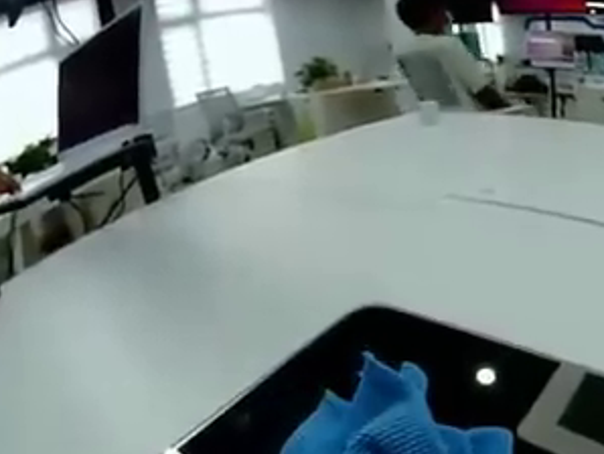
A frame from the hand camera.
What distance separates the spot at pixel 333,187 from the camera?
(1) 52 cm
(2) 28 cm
(1) 52 cm
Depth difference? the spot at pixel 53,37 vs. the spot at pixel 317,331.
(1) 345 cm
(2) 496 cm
(1) 345 cm
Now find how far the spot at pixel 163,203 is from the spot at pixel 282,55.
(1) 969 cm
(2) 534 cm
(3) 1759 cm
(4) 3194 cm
(2) 534 cm
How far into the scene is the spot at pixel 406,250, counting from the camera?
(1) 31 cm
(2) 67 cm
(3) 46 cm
(1) 31 cm
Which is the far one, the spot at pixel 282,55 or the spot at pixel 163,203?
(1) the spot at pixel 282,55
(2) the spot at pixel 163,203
(1) the spot at pixel 282,55
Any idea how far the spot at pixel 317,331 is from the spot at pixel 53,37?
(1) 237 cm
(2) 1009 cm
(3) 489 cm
(3) 489 cm
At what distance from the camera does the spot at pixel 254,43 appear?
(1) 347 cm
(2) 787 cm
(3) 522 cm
(3) 522 cm
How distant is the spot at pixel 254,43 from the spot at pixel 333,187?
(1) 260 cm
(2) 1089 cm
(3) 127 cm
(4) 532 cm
(4) 532 cm
